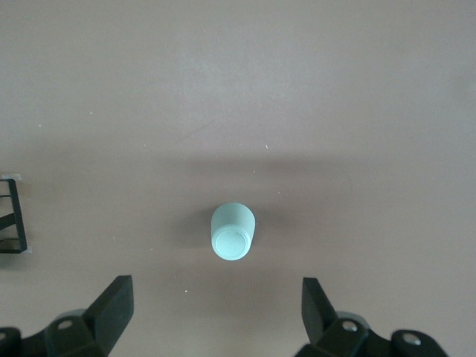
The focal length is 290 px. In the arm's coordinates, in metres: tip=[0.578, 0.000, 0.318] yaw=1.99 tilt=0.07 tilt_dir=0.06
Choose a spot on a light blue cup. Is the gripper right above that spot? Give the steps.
Light blue cup: at (233, 222)
Going straight down, the gripper lands at: (235, 181)
Gap right in the image ≈ -0.002 m
Gap up in the image ≈ -0.046 m
Image right, in the arm's axes = (cos(yaw), sin(yaw)) = (cos(1.99), sin(1.99)) = (-0.407, 0.913)
Image up, in the arm's axes = (-sin(yaw), cos(yaw)) = (-0.913, -0.407)
Move = gap right × image right + gap up × image up = -0.002 × (-0.407, 0.913) + (-0.046) × (-0.913, -0.407) = (0.043, 0.017) m
Goal = tip + move = (0.578, 0.000) + (0.043, 0.017) = (0.621, 0.017) m
Distance to move = √(0.043² + 0.017²) = 0.046 m
Lined up (within 0.02 m)? 0.046 ≥ 0.02, so no
